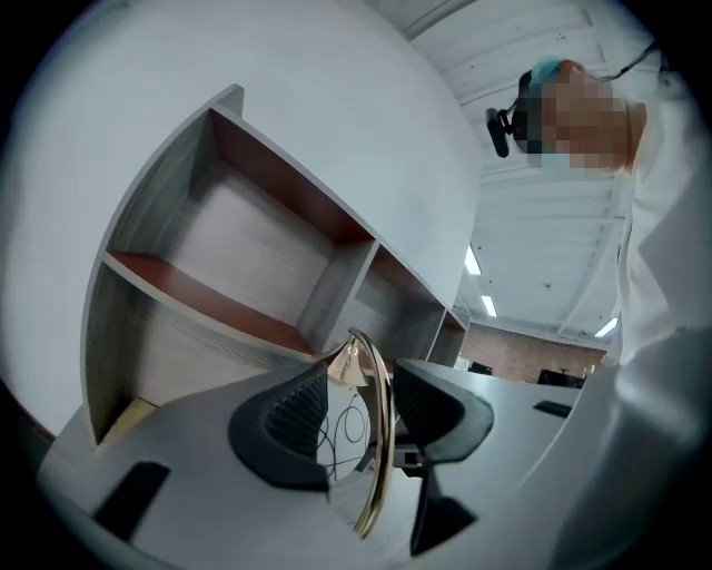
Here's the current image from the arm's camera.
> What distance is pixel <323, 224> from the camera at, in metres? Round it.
It's about 0.31m away.
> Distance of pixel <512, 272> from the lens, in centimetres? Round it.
Close to 208cm.
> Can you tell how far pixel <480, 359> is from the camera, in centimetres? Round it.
Its depth is about 352cm.
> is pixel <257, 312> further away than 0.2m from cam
yes
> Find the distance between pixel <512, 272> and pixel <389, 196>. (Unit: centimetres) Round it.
They're about 285cm apart.
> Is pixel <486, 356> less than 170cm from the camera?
no
